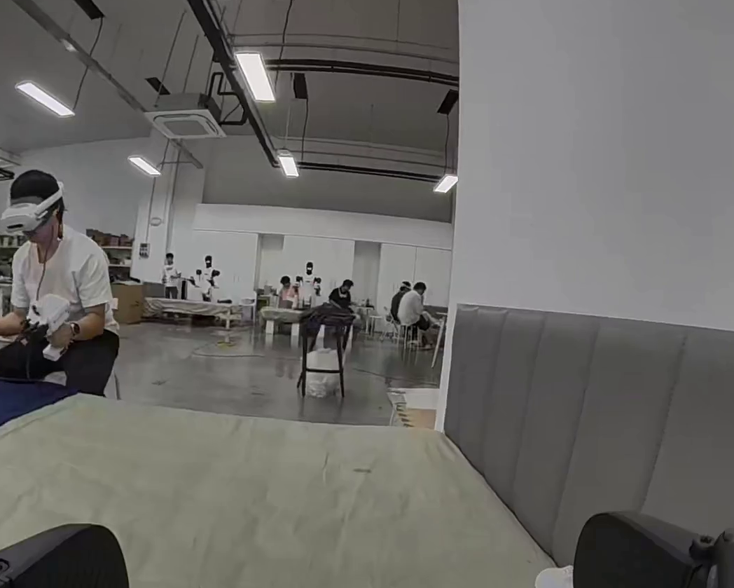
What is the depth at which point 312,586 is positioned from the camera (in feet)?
1.36

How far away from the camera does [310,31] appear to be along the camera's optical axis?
554.3 centimetres

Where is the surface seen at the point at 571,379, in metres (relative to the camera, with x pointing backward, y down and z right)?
(-0.547, 0.124, 0.313)

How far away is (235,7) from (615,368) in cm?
676.0

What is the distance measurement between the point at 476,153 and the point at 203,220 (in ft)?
23.85

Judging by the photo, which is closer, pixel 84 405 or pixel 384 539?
pixel 384 539

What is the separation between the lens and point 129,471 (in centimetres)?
62.9

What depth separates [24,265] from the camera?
125.5 centimetres

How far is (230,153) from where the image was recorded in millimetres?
7797

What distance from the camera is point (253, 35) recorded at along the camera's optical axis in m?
5.47

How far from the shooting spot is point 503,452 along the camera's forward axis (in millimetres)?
723

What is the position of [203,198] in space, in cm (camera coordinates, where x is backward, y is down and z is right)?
(-766.4, -201.5, -334.7)

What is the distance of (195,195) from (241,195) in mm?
1018

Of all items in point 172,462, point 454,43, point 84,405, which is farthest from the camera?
point 454,43

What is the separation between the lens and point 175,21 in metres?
5.03

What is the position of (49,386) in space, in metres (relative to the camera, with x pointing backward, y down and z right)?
(-1.021, 0.287, -1.055)

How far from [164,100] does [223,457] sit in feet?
19.10

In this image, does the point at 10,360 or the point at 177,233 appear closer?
the point at 10,360

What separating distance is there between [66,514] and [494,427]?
32.13 inches

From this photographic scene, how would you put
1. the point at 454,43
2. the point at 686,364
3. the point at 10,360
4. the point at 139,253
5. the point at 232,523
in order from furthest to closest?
the point at 139,253 > the point at 454,43 > the point at 10,360 > the point at 232,523 > the point at 686,364

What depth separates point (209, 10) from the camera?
10.700ft

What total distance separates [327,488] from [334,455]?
0.17m
